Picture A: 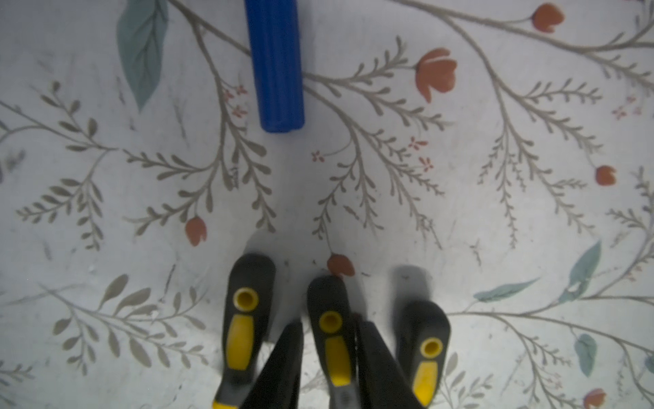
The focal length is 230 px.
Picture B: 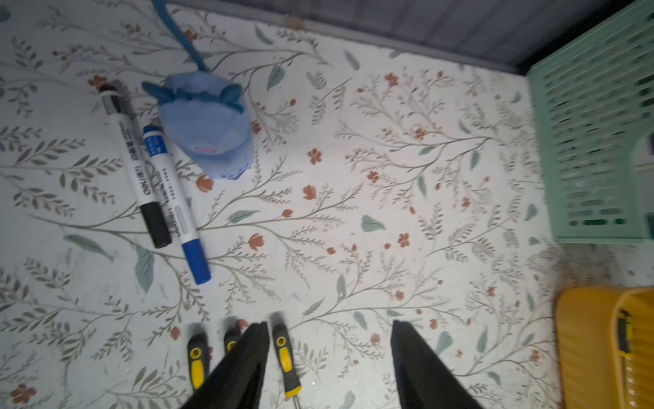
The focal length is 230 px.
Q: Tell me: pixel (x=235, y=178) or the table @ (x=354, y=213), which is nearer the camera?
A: Pixel (x=235, y=178).
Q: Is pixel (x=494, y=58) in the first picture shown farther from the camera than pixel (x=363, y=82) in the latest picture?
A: No.
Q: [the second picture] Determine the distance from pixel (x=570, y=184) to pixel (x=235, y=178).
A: 17.2 inches.
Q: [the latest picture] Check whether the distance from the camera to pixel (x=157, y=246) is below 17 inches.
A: Yes.
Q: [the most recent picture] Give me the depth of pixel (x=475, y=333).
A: 11.2 inches.
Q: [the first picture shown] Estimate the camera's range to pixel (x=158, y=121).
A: 3.0 inches.
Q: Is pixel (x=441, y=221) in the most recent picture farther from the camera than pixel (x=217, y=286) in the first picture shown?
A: Yes.
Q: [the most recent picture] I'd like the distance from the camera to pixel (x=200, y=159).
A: 6.8 inches.
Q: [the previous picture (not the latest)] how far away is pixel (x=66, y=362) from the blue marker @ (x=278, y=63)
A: 5.3 inches.
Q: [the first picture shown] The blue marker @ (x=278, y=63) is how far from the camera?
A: 2.5 inches.
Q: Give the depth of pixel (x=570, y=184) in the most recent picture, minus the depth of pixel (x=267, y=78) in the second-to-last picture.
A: 9.9 inches.
